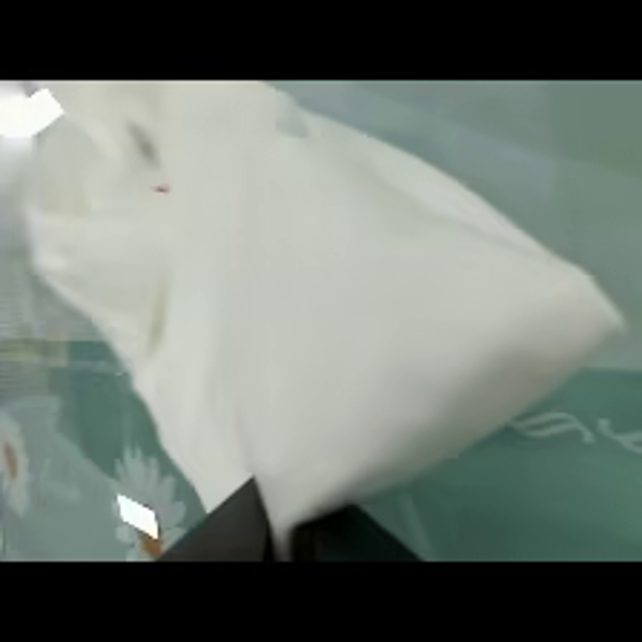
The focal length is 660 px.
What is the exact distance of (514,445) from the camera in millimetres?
237

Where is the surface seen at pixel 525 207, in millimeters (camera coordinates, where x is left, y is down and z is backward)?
(-83, -50, -222)

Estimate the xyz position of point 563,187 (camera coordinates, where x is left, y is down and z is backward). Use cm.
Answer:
(-9.1, -5.4, -21.2)

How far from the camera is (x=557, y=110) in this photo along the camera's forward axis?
8.36 inches

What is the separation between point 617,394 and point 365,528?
0.110 metres

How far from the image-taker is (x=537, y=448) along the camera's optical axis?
0.231 metres

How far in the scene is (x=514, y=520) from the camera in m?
0.240

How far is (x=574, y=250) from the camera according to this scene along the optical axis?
21.0 centimetres

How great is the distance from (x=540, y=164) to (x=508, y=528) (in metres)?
0.129

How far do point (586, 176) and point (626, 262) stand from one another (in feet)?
0.099

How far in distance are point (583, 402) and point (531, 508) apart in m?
0.044

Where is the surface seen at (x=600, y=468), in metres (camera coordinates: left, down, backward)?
(-0.104, 0.036, -0.213)

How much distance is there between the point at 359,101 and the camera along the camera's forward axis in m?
0.276

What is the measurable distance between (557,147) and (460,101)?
0.145 ft

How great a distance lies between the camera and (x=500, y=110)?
0.748ft

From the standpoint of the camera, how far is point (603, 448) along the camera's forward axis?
212 mm

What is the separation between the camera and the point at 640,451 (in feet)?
0.667
